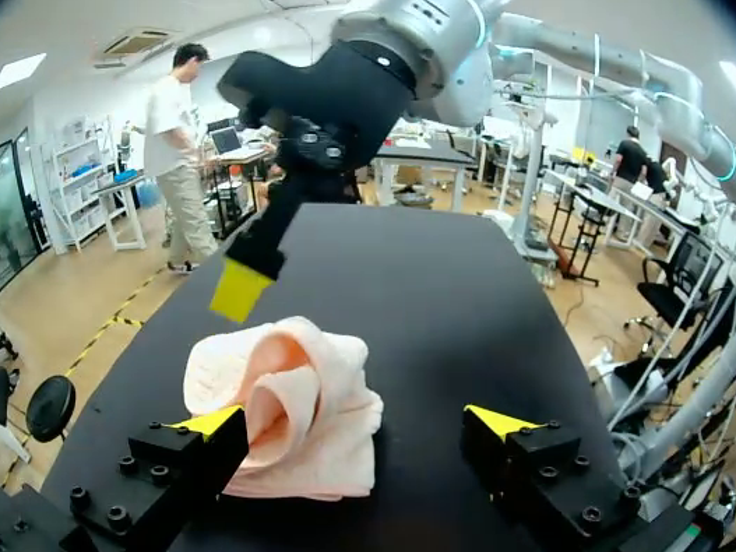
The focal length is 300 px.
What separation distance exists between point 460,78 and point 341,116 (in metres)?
0.113

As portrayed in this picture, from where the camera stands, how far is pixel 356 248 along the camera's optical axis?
23.84 inches

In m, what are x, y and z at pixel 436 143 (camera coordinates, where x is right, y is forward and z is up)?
(0.566, 2.212, 1.090)

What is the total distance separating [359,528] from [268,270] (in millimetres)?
221

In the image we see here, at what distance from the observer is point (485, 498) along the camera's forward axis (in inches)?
7.90

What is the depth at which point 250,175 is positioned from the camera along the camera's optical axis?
2606mm

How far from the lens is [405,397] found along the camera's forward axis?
1.003 ft

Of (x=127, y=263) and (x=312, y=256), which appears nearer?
(x=312, y=256)

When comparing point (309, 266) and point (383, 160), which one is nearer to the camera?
point (309, 266)

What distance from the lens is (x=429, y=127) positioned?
3459 mm

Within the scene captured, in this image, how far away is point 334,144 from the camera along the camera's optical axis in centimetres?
14.8

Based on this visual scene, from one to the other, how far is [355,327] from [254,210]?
263.1 centimetres

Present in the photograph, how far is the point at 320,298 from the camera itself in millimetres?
454

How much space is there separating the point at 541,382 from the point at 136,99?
5.083 m

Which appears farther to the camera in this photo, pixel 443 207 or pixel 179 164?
pixel 443 207

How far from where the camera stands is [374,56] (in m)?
0.146

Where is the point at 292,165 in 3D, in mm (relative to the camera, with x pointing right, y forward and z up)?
(-39, 146, 59)

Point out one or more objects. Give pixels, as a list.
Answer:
- towel (289, 405)
